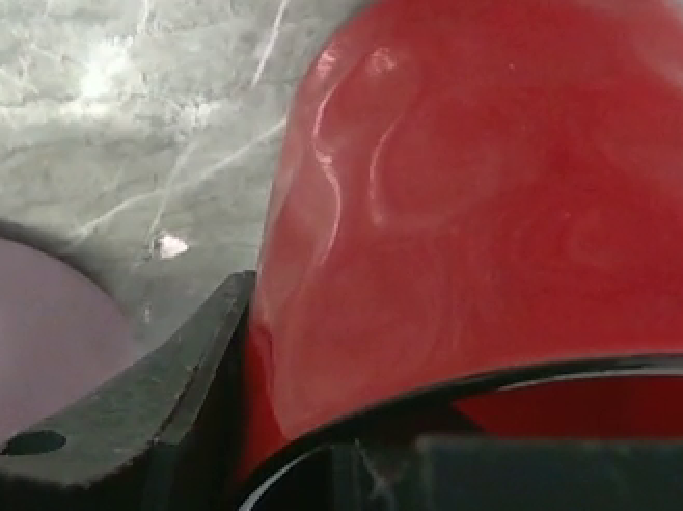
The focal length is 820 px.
farther from viewpoint the spot at x=451, y=177 vs the spot at x=1, y=169: the spot at x=1, y=169
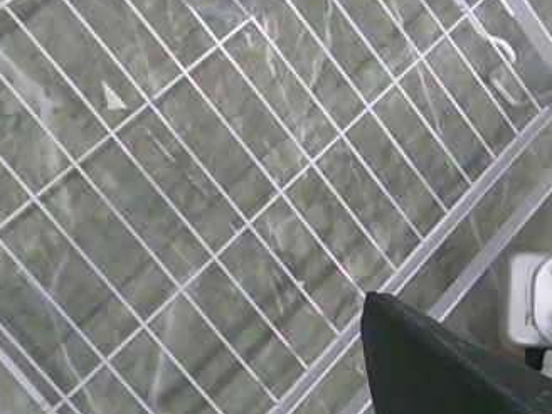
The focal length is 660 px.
farther from viewpoint the spot at x=392, y=133 vs the spot at x=145, y=413: the spot at x=392, y=133
